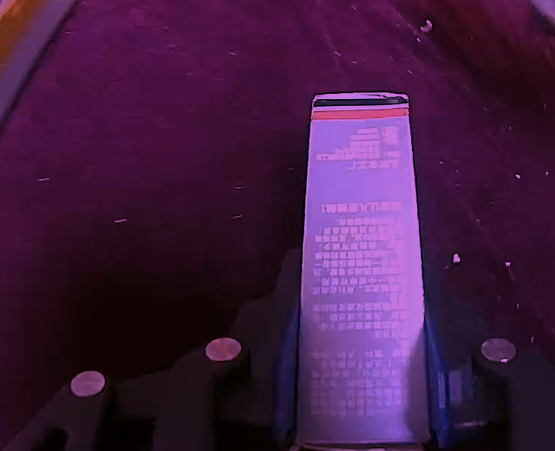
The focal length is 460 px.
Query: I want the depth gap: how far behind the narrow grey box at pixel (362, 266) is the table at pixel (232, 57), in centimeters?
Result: 8.5cm
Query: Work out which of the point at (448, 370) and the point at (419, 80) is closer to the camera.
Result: The point at (448, 370)
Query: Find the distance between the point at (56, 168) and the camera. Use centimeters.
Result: 15.1cm
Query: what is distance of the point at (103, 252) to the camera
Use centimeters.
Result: 13.8cm
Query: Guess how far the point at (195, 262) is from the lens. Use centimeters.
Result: 14.0cm
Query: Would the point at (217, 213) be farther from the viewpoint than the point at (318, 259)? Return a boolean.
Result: True
